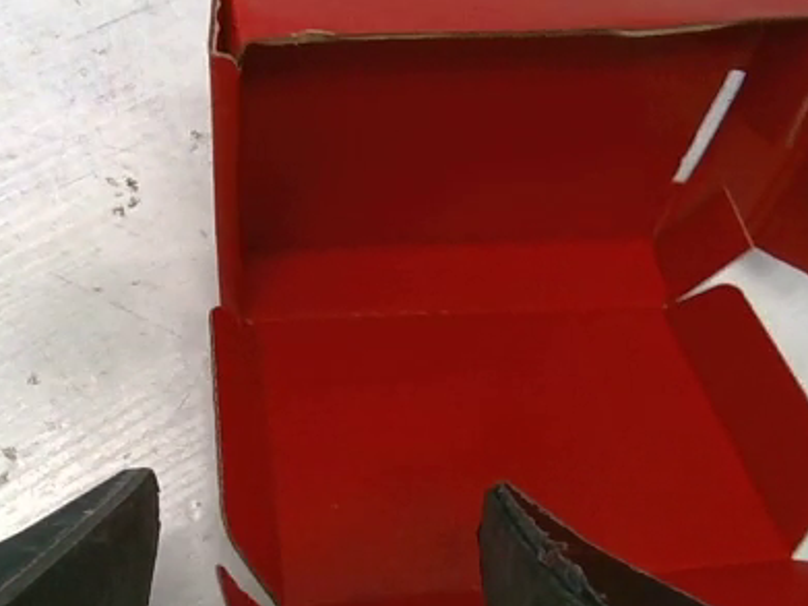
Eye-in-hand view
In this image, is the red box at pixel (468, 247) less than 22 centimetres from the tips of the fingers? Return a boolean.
true
